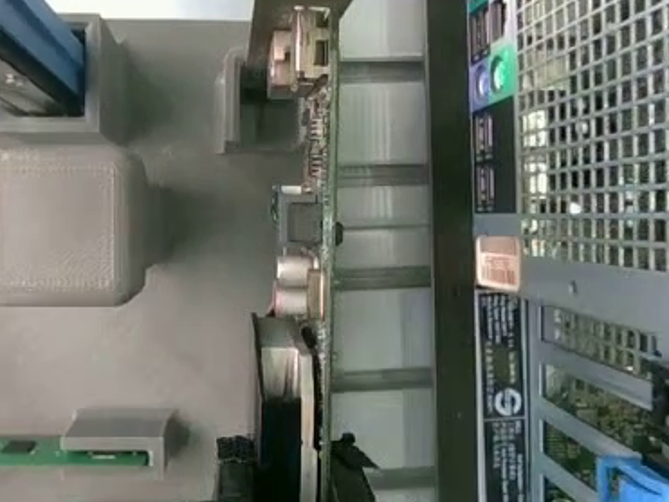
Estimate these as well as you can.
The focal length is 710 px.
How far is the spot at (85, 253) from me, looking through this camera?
12.5cm.
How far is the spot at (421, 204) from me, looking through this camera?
28.2cm.
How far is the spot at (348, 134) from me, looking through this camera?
27.8cm.
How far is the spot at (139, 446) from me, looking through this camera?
24.4cm.
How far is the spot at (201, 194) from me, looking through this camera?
26.8cm.
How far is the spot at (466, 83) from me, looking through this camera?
26.9cm.
